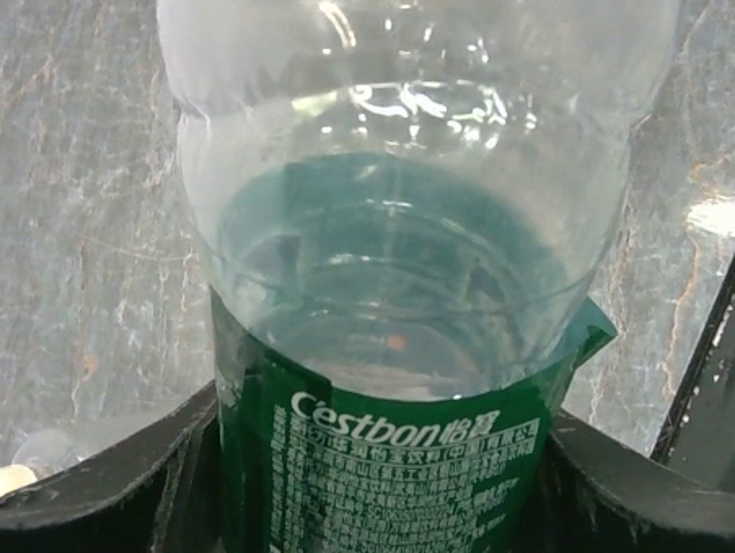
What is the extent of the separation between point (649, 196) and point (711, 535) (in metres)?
0.40

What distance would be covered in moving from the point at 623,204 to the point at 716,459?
0.17 m

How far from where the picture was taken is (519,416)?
0.08 metres

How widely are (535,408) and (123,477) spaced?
2.09 inches

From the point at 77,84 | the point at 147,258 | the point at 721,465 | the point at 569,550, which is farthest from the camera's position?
the point at 77,84

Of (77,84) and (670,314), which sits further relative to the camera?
(77,84)

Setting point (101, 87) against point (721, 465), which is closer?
point (721, 465)

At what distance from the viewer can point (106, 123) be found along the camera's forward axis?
57.7 cm

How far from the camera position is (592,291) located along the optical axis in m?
0.42

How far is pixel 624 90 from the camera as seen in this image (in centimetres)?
40.9

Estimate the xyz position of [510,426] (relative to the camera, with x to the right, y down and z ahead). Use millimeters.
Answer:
(19, 19, 82)

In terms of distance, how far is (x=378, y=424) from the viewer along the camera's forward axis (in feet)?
0.25

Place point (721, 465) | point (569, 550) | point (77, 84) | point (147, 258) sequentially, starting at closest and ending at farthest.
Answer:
point (569, 550), point (721, 465), point (147, 258), point (77, 84)

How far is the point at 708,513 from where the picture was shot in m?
0.07

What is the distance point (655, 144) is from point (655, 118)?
17mm

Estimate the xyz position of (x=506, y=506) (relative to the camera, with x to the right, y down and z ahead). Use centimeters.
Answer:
(2.0, 3.2, 8.9)

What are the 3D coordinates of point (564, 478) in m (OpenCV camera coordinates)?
(0.026, 0.027, 0.084)

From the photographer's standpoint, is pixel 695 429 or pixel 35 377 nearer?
pixel 695 429

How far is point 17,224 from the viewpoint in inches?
23.79

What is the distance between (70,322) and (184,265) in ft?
0.42

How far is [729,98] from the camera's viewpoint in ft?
1.32

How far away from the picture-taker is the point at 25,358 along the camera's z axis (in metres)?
0.59
